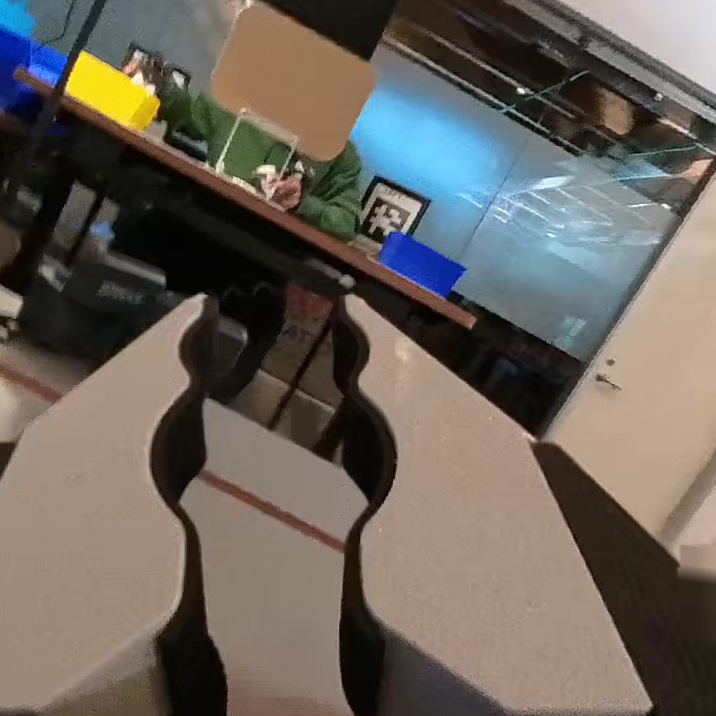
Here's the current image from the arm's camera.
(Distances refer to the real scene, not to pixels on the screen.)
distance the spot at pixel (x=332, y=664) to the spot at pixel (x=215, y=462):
19 cm
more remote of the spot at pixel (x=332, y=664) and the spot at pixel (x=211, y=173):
the spot at pixel (x=211, y=173)
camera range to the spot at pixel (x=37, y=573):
7 cm
